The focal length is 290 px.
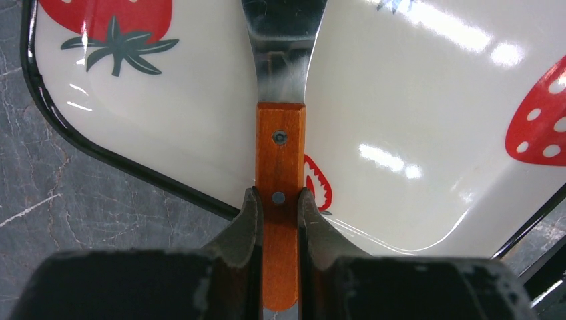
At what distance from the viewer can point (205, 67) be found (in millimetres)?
146

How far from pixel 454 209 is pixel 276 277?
10.4cm

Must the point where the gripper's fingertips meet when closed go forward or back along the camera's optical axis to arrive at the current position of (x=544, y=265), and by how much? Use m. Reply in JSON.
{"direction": "forward", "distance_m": 0.023}

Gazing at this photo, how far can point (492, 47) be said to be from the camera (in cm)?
12.8

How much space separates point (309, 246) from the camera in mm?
79

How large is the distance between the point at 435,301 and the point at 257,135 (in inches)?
4.46

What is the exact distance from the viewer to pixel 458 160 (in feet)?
0.49

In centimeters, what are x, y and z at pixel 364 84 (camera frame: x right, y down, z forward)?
(3.7, -3.8, 14.1)

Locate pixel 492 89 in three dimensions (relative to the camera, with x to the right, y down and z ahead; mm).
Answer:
(96, -34, 135)

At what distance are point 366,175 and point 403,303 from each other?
0.13m

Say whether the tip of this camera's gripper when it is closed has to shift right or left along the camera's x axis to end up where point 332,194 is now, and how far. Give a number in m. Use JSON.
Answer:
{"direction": "right", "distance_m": 0.028}

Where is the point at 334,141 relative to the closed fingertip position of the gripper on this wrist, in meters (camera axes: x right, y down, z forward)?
(0.027, -0.029, 0.004)

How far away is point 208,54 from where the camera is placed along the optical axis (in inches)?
5.63

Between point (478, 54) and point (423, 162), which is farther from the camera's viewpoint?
point (423, 162)

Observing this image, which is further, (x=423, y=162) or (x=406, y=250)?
(x=406, y=250)

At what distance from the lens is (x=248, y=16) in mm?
125

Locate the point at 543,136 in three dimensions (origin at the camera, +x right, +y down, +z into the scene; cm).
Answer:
(12.4, -1.2, 13.9)

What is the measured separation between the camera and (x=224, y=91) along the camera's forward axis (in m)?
0.15

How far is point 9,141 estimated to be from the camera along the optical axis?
0.594 feet

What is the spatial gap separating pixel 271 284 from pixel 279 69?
0.11m

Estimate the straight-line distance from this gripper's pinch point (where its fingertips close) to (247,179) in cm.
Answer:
2.8

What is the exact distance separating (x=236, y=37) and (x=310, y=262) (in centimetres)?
11.4

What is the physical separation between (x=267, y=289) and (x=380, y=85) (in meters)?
0.12

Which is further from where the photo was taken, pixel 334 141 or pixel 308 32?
pixel 334 141

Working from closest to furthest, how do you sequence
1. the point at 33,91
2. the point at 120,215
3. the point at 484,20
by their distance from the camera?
the point at 484,20
the point at 33,91
the point at 120,215

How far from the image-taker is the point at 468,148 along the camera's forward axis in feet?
0.48

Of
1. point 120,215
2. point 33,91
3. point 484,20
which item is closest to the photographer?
point 484,20
